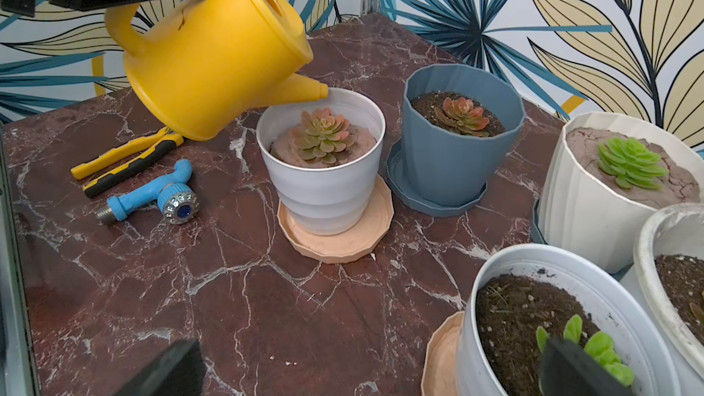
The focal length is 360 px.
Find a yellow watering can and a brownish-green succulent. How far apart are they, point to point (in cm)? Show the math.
Yellow watering can: at (217, 58), depth ~ 26.8 cm
Brownish-green succulent: at (324, 138), depth ~ 36.2 cm
Offset across the image ~ 8.5 cm
Depth offset = 36.2 - 26.8 = 9.4 cm
Total distance = sqrt(offset across the image**2 + depth offset**2) = sqrt(8.5**2 + 9.4**2) = 12.7 cm
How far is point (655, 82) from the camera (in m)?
0.512
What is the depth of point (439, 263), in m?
0.400
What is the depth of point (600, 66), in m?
0.558
